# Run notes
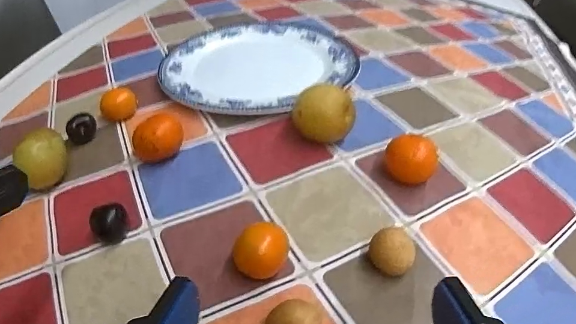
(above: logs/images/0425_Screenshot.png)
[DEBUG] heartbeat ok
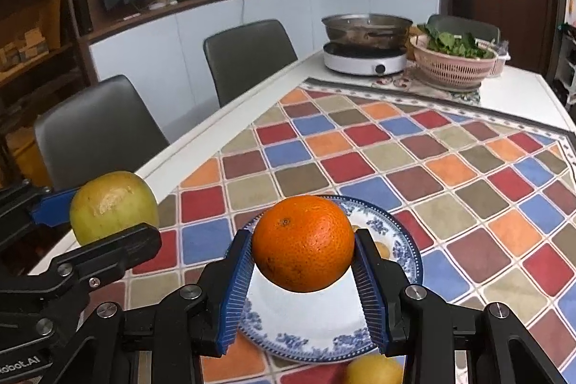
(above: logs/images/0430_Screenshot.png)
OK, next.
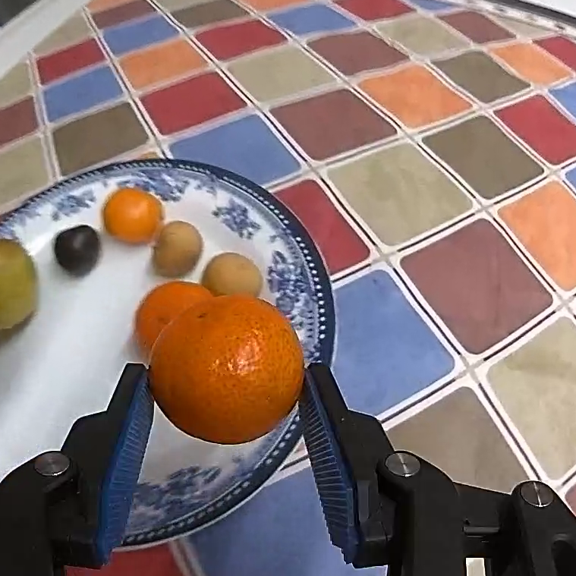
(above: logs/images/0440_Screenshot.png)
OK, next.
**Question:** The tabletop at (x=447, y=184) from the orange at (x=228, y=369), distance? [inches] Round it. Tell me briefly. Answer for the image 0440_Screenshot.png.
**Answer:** Roughly 9 inches.

